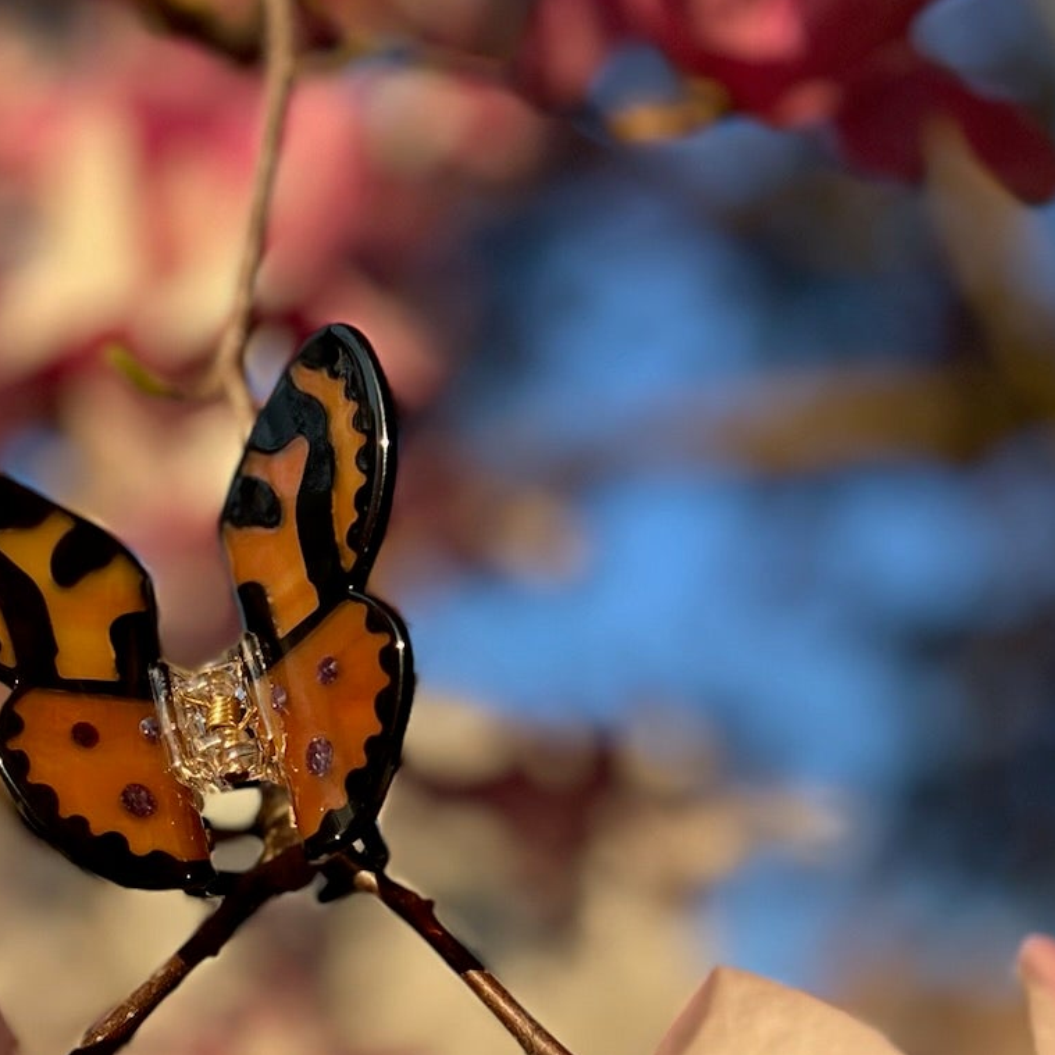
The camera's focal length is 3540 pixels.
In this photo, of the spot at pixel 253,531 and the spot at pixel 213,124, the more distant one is the spot at pixel 213,124.
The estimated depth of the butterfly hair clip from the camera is 41.0 cm.
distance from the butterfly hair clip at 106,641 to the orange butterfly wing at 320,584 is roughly 2.9 cm
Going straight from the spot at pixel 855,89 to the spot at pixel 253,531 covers 21.7 cm.
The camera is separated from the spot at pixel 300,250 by 79.7 cm.
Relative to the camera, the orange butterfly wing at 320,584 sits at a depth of 39.5 cm.
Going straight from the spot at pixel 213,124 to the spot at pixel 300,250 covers 6.9 cm.
